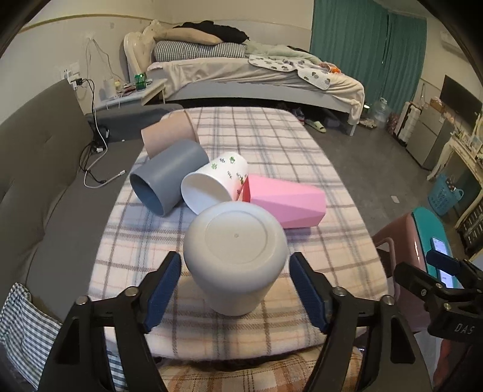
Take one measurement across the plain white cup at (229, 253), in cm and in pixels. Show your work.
Physical size ≈ 6.2 cm
Opposite edges: (189, 226), (273, 283)
Size in pixels = sqrt((273 - 189)^2 + (283 - 226)^2) = 102 px
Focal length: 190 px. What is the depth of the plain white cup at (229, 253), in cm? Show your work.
Distance = focal length * physical size / size in pixels = 190 * 6.2 / 102 = 11.5 cm
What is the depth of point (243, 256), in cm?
10.3
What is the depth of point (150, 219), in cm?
24.0
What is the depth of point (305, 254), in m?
0.212
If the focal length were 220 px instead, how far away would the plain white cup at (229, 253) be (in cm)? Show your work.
Distance = focal length * physical size / size in pixels = 220 * 6.2 / 102 = 13.4 cm
